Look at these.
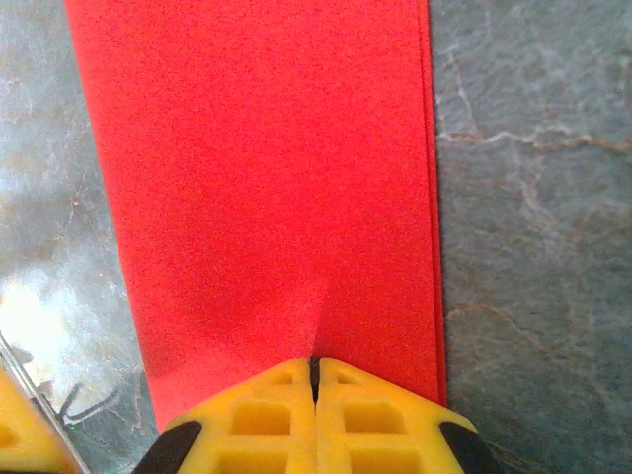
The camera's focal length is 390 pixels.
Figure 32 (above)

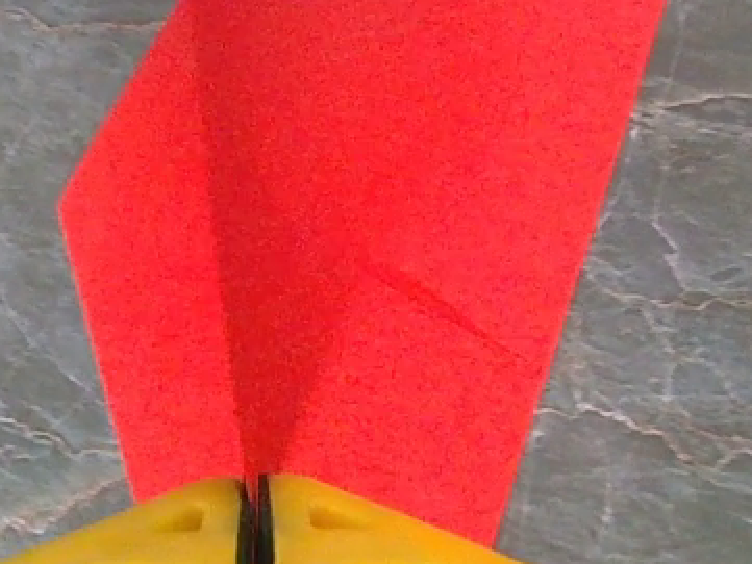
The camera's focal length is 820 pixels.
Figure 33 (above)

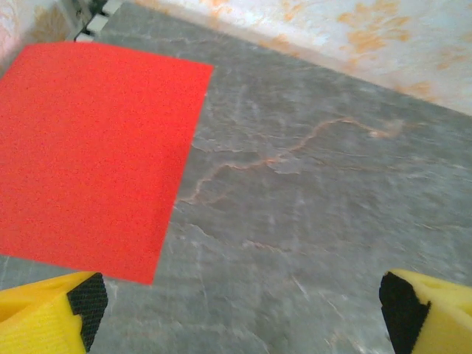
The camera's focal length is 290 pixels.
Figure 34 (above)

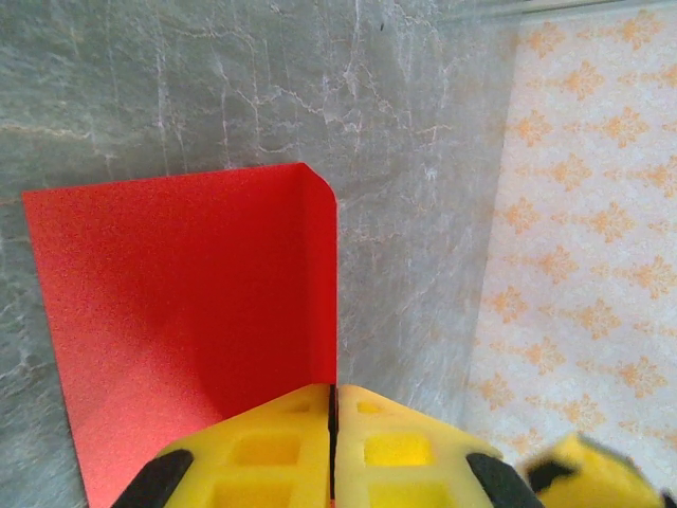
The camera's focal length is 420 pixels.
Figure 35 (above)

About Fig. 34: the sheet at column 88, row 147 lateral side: Left
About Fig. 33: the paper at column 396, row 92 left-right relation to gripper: Right
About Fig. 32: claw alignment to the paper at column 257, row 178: Left 1 centimetre / up 4 centimetres
